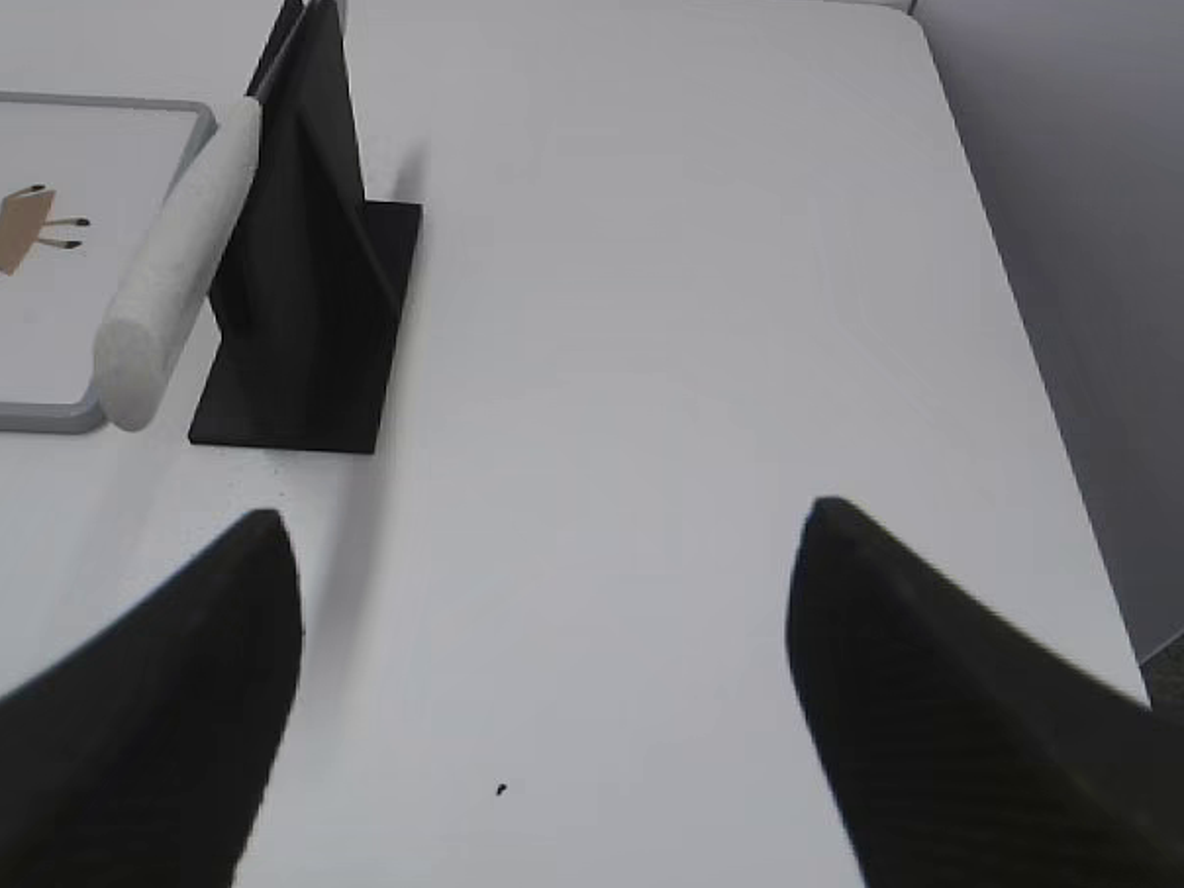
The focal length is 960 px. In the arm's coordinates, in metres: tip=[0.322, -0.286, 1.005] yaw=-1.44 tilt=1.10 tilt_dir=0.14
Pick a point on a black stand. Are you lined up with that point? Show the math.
Black stand: at (312, 242)
Spot straight below the gripper: below the picture
Error right in the picture: about -0.096 m
Error up in the picture: about 0.240 m
Picture right, in the arm's axes = (cos(yaw), sin(yaw)) = (cos(-1.44), sin(-1.44)) = (0.130, -0.991)
Picture up, in the arm's axes = (-sin(yaw), cos(yaw)) = (0.991, 0.130)
Move = error right * picture right + error up * picture up = -0.096 * (0.130, -0.991) + 0.240 * (0.991, 0.130) = (0.225, 0.126) m
Target = tip + move = (0.322, -0.286) + (0.225, 0.126) = (0.547, -0.160) m
Distance to move = sqrt(0.225^2 + 0.126^2) = 0.258 m
Lined up (within 0.02 m)? 0.258 >= 0.02, so no
